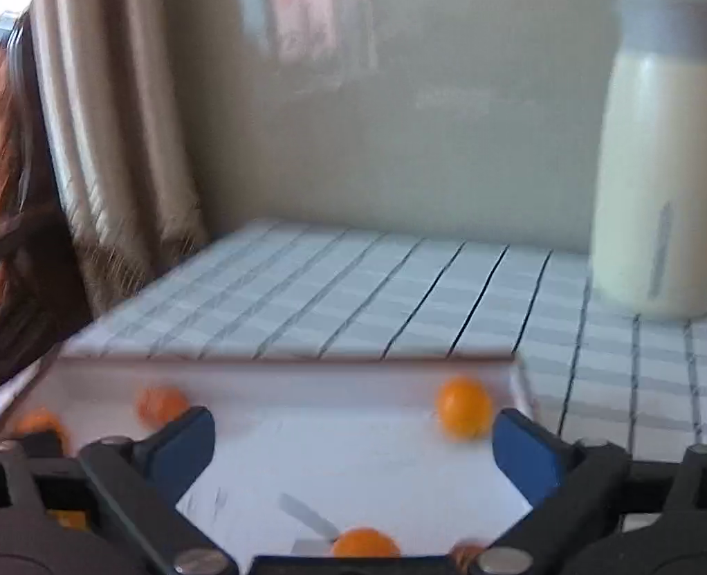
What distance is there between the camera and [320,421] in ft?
1.041

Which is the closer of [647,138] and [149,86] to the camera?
[647,138]

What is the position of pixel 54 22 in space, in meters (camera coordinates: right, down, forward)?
(-0.385, -0.342, 0.519)

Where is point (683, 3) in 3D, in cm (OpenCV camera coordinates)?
(23.7, -20.6, 27.4)

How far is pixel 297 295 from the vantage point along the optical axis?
1.576 ft

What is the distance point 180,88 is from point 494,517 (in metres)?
0.652

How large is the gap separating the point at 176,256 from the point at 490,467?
1.761 ft

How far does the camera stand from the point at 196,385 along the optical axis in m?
0.331

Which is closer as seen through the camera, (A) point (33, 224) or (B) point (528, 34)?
(B) point (528, 34)

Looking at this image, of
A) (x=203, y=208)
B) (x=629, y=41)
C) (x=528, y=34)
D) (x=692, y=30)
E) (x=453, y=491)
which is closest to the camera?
(x=453, y=491)

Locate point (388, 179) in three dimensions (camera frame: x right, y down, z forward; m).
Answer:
(0.039, -0.122, 0.576)

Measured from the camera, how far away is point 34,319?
70.8 cm

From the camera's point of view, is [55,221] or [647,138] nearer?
[647,138]

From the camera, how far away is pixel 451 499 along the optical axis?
0.255m

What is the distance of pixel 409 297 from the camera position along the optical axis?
0.457 meters

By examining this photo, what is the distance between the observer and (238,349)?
40.8cm

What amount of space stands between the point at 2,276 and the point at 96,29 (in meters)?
0.424

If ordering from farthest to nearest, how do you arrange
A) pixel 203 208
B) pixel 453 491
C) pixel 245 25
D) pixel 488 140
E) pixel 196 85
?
pixel 203 208, pixel 196 85, pixel 245 25, pixel 488 140, pixel 453 491

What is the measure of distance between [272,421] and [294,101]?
1.332ft

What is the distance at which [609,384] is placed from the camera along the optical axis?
322mm

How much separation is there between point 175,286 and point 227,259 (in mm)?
75

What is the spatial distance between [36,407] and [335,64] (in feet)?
1.499

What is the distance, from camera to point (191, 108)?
0.660 m
